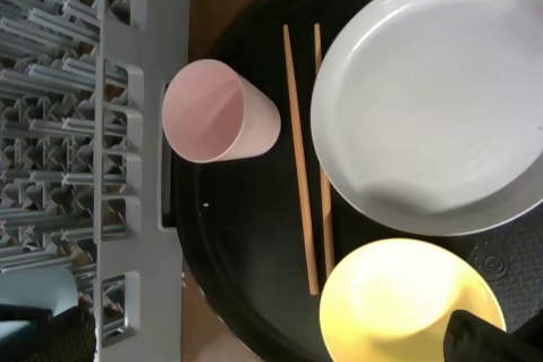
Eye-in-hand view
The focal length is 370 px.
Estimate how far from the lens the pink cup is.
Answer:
It's 11.7 in away.
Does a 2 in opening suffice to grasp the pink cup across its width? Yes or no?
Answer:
no
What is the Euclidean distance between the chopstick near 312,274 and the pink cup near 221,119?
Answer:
Approximately 6.0 in.
